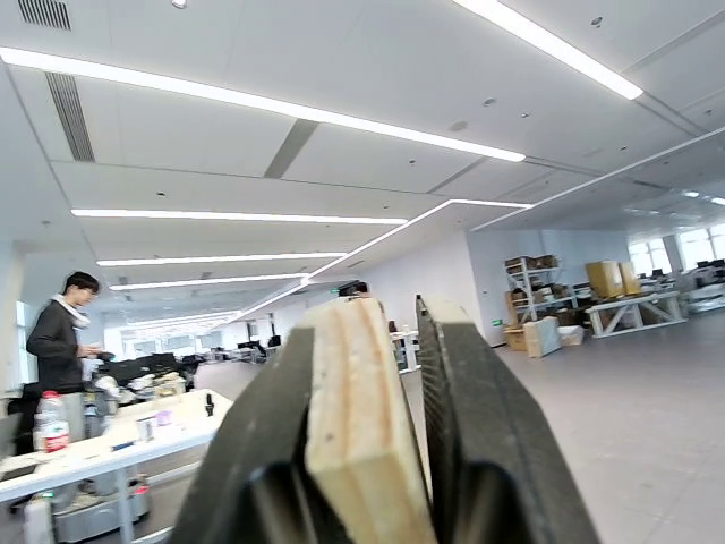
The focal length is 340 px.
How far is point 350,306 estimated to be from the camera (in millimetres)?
81

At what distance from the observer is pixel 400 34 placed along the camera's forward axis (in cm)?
203.8

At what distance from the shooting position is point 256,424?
0.201ft

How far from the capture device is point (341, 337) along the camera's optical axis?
0.074 m

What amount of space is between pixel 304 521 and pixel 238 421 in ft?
0.067

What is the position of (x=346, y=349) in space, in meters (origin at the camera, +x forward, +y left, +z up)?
(0.072, 0.006, -0.013)

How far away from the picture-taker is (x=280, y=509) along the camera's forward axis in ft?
0.183

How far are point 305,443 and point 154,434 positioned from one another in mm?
1918

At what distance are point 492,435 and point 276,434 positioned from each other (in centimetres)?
3.6

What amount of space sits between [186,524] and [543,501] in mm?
53

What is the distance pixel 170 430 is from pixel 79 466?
37.4 cm

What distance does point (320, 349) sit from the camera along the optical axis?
0.072 meters

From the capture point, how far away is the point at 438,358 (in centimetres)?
6.9

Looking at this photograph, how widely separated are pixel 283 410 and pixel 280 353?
1.4cm

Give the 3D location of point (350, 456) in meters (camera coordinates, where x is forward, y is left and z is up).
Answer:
(0.057, 0.004, -0.028)

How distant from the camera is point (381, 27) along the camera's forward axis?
1.975 metres

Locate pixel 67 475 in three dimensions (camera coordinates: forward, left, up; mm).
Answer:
(1221, 1109, -671)

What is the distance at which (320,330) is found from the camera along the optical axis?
0.252 feet
